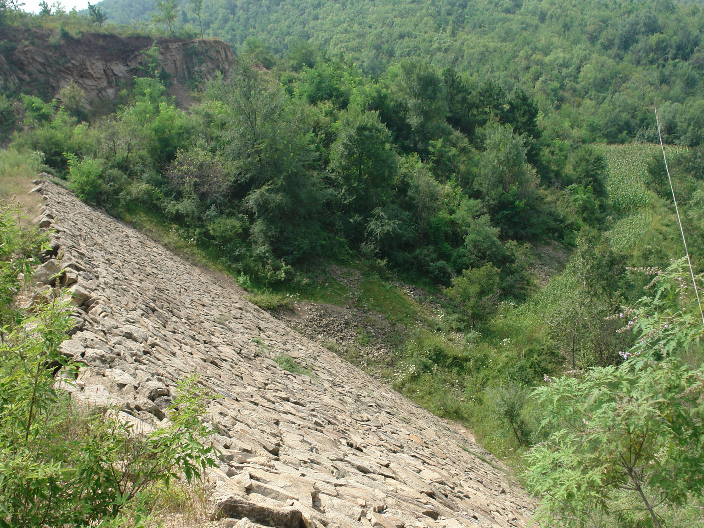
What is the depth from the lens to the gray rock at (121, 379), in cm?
533.6
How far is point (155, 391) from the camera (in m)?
5.375
